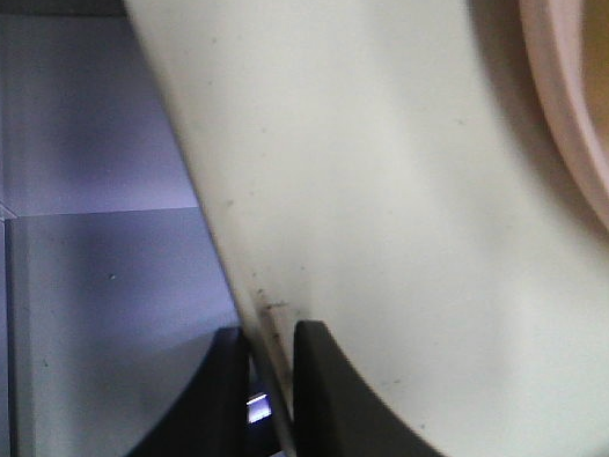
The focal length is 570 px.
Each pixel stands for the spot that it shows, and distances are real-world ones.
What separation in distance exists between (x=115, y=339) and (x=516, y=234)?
877 mm

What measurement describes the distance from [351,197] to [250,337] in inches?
1.54

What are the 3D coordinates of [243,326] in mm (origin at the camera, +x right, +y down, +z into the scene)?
(-13, 21, 122)

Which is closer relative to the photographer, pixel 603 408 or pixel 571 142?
pixel 571 142

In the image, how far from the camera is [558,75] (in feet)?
0.434

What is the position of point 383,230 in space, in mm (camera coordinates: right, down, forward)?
(19, 0, 135)

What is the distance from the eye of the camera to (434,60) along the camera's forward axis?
13.5 cm

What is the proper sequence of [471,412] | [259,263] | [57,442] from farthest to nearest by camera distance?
[57,442]
[471,412]
[259,263]

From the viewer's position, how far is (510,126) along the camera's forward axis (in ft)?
0.466

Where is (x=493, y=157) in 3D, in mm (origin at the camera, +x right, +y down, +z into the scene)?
(46, -17, 142)

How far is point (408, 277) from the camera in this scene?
13.8 centimetres

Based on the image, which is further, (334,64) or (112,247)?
(112,247)

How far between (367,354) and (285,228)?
37 mm

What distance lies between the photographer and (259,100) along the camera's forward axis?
0.405 ft

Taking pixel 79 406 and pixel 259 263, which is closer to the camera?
pixel 259 263

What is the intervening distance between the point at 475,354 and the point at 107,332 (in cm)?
86.8

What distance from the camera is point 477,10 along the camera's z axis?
137 millimetres

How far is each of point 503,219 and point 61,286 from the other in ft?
2.925

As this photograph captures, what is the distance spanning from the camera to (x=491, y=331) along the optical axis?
5.75 inches

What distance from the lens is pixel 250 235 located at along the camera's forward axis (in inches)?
4.91

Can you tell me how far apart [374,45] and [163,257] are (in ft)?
2.824

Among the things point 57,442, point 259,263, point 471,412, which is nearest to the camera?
point 259,263

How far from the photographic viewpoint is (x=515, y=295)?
0.147 meters
